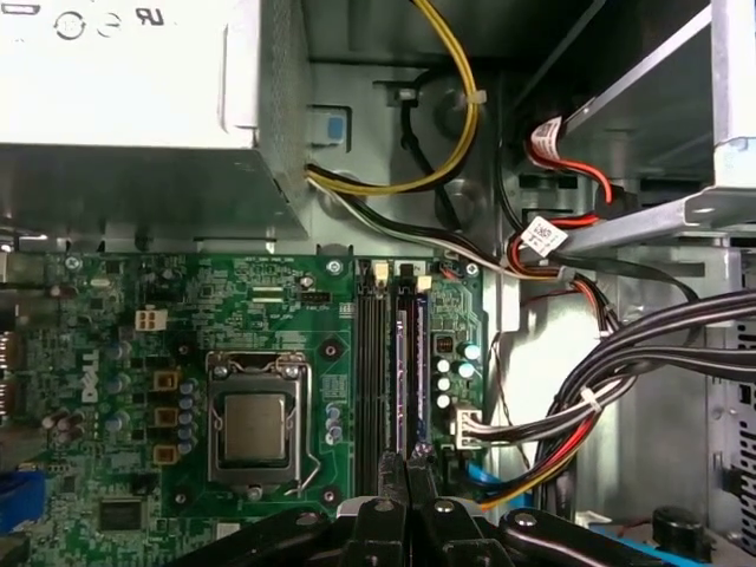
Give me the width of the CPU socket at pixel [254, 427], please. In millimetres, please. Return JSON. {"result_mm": 47}
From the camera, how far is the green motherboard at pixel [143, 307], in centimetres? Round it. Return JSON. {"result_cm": 24}
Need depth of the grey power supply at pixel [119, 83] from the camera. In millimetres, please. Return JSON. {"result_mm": 102}
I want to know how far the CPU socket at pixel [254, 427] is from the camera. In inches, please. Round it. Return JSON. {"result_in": 9}
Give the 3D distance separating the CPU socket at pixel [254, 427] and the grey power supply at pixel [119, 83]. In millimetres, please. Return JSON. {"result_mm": 175}
